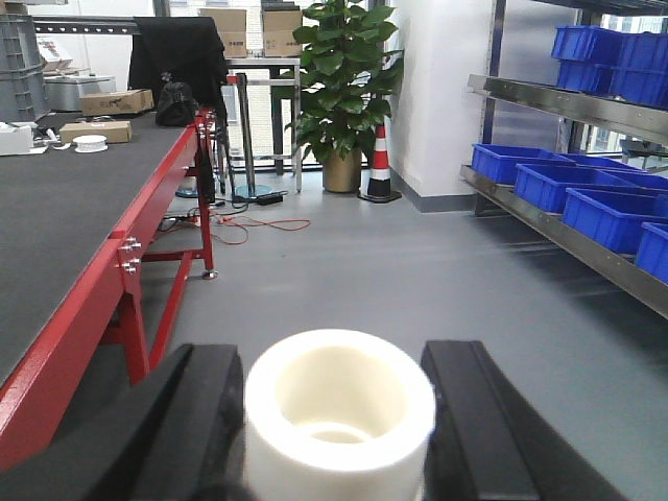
Checking: how far is the hollow white plastic cylindrical cap near (x=339, y=401) from the spot at (x=607, y=460)?
A. 0.98m B. 0.33m C. 1.69m D. 0.57m

C

How much farther than the hollow white plastic cylindrical cap near (x=339, y=401) is the spot at (x=491, y=67) from the camera?
A. 4.84m B. 2.79m

B

The spot at (x=191, y=432) further away than the spot at (x=597, y=70)?
A. No B. Yes

A

